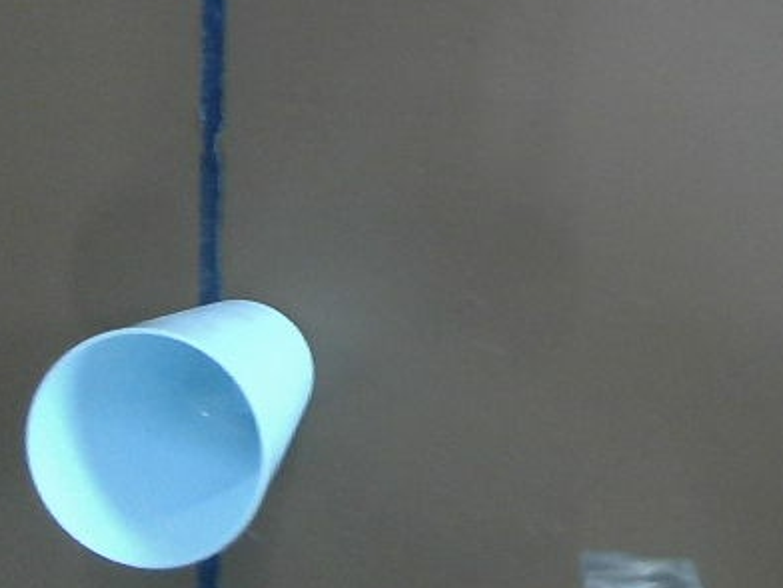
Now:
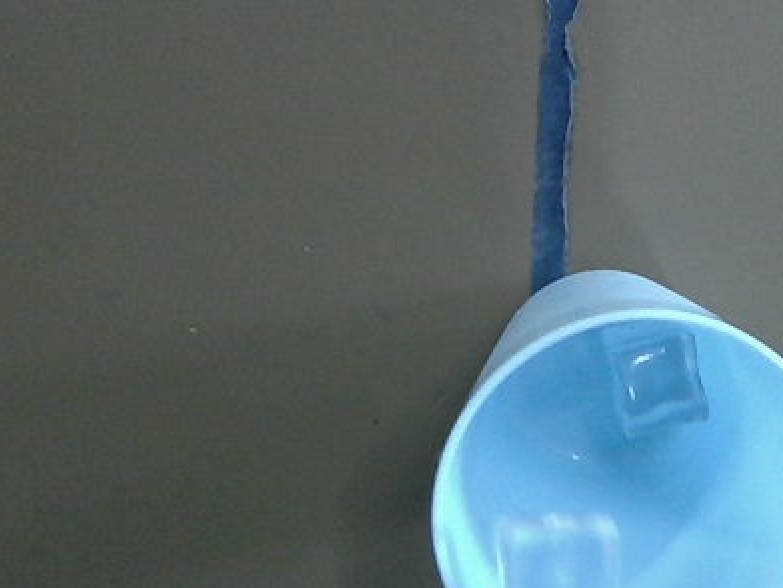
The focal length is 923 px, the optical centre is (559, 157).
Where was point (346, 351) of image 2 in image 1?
hidden
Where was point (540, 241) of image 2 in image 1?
[203, 278]
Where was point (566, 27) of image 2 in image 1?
[213, 135]
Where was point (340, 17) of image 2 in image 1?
[67, 127]
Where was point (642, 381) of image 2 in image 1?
hidden
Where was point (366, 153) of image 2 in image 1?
[85, 216]
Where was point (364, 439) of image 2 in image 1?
hidden
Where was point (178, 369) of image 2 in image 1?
out of view
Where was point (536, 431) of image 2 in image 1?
[190, 406]
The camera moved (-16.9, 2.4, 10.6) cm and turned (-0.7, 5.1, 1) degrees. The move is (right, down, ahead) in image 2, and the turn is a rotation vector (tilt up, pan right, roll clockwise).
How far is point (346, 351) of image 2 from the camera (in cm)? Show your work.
Same point in image 1: hidden, so can't triangulate
Estimated depth ≈ 24.8 cm
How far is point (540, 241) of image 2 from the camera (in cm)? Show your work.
Same point in image 1: (203, 278)
Lens distortion: small
Without the rotation = (203, 278) rotated by (0.7, -5.1, -1) degrees = (108, 278)
Parallax in x = 108 - 540 = -432 px
Pixels from centre = 108 - 559 = -451 px
Depth = (focal length * move right - pixels from centre * move ahead) / parallax = (923 * (-16.9) - (-451) * 10.6) / (-432) = (-15598.7 - (-4780.6)) / (-432) = -10818.1 / (-432) = 25.0 cm
